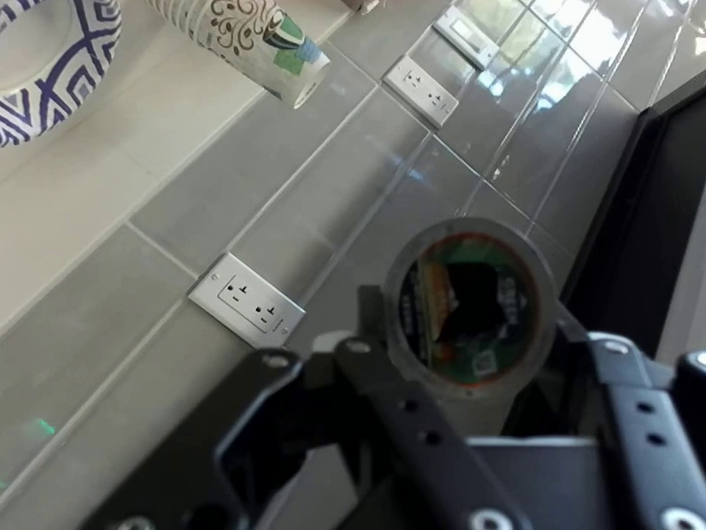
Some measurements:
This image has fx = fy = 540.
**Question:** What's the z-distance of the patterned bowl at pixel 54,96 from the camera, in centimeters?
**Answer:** roughly 45.0 centimeters

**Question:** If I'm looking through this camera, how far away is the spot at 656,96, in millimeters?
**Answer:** roughly 965 millimeters

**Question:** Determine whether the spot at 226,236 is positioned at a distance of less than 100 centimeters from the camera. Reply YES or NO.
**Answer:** YES

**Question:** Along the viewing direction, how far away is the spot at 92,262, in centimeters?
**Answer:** roughly 51.9 centimeters

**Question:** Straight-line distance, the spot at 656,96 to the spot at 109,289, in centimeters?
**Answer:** roughly 95.2 centimeters

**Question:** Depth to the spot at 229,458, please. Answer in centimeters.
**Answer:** roughly 8.9 centimeters

